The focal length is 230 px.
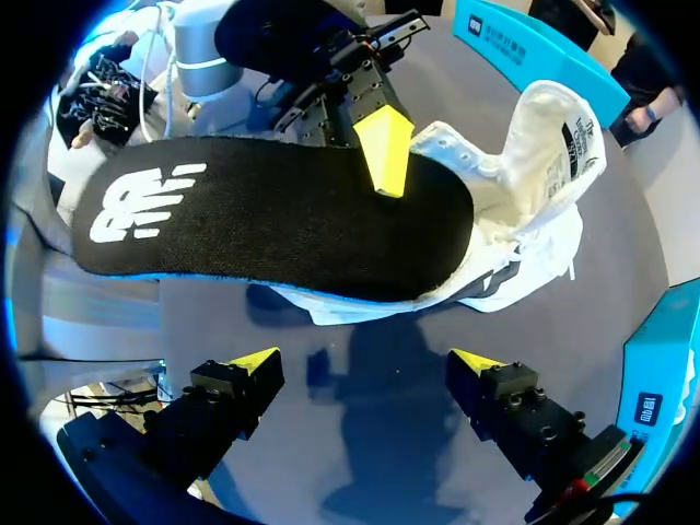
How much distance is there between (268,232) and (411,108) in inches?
11.52

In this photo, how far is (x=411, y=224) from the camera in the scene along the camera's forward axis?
0.324 feet

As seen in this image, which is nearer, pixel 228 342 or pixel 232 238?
pixel 232 238

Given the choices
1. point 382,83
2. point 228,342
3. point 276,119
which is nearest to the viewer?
point 382,83

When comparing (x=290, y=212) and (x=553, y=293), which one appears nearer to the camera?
(x=290, y=212)

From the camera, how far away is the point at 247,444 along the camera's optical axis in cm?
18.0

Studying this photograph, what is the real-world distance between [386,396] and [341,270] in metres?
0.157

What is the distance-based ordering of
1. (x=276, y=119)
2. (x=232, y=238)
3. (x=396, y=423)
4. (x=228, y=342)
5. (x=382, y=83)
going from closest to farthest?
(x=232, y=238) < (x=382, y=83) < (x=276, y=119) < (x=396, y=423) < (x=228, y=342)

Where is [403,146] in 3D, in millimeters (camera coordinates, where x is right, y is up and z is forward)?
(16, 53, 89)

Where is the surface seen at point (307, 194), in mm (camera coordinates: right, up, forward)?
(-20, 26, 76)

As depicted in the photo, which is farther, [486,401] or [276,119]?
[276,119]

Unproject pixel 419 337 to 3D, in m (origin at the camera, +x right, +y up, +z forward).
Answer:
(0.048, -0.061, 0.194)

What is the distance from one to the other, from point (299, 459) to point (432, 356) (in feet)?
0.595

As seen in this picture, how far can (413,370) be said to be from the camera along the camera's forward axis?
0.189 meters

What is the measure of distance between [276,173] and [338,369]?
0.175 metres

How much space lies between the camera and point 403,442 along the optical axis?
0.173 m

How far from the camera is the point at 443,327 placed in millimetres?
194

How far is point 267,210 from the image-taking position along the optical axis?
0.069 m

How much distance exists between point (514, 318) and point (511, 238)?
12.7 cm

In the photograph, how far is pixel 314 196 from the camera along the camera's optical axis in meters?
0.078

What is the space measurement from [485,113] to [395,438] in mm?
421

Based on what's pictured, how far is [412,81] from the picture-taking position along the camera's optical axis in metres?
0.270

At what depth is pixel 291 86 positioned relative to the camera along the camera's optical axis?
0.369 feet
